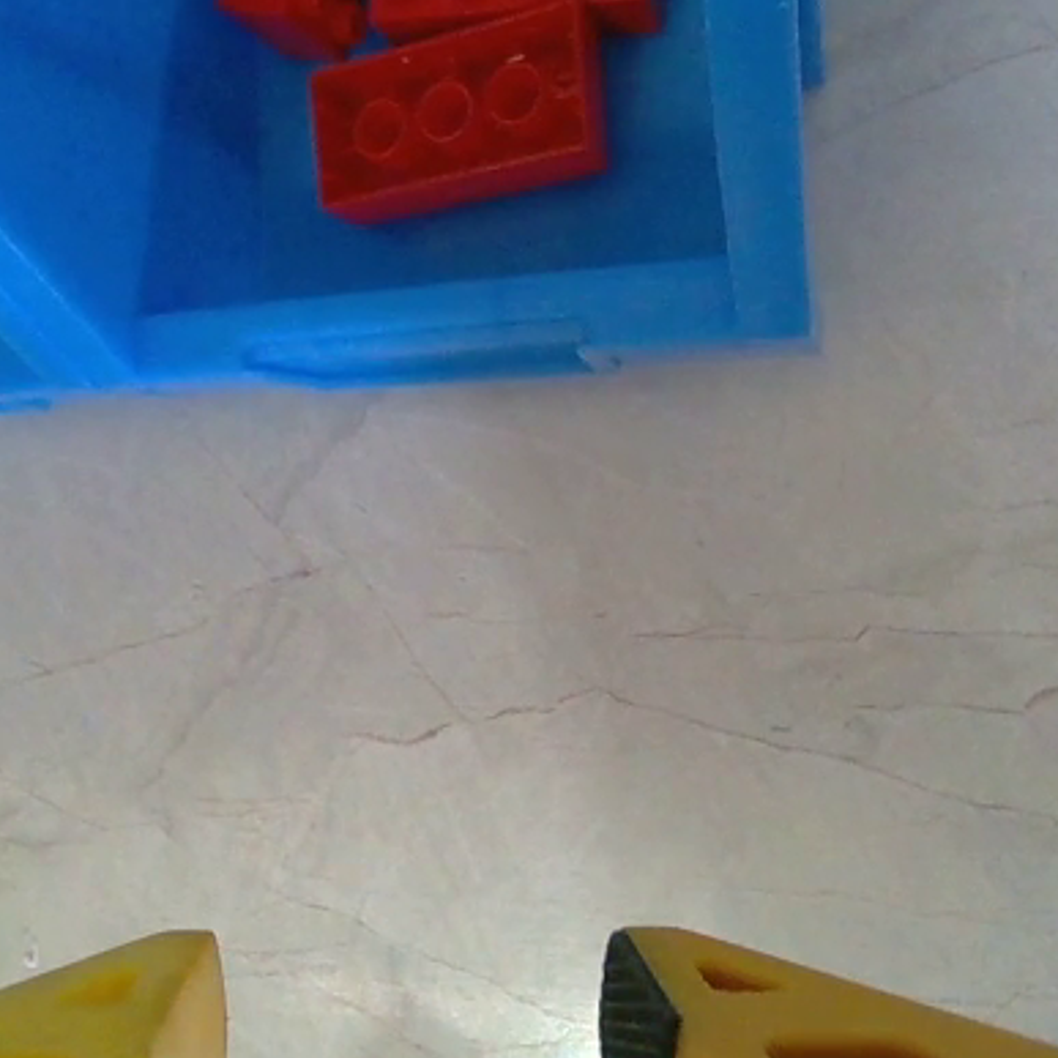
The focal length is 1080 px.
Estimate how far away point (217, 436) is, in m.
0.30
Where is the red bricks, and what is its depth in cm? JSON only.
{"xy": [460, 105], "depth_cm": 23.7}
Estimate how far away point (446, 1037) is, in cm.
28.1
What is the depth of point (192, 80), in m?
0.25
